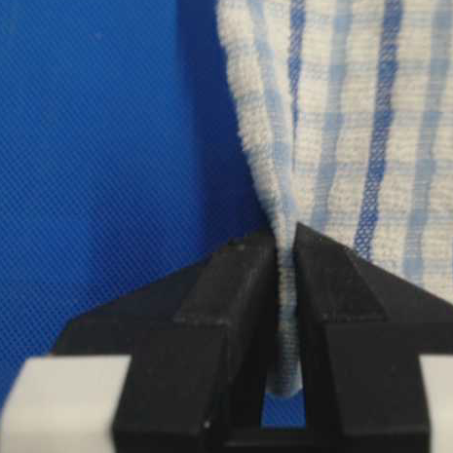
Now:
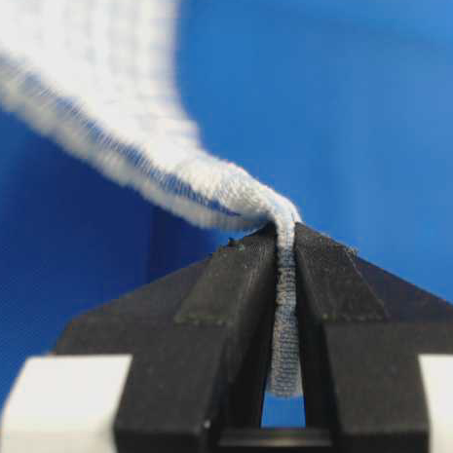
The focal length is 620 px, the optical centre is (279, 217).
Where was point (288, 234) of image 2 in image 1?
moved
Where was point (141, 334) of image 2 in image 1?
on the gripper
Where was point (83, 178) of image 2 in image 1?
out of view
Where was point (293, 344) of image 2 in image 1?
moved
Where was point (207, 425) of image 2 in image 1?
on the gripper
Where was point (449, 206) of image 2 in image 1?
out of view
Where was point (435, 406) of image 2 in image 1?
on the gripper
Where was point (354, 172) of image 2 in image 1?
out of view
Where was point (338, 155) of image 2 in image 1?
out of view
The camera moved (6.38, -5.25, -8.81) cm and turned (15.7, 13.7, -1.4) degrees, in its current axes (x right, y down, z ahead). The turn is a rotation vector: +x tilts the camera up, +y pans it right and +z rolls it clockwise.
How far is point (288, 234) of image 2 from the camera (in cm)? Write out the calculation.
Same point in image 1: it moved, so can't triangulate
Depth ≈ 13.7 cm
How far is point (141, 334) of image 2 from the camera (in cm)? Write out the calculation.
Same point in image 1: it moves with the camera, so can't triangulate
Depth ≈ 8.7 cm
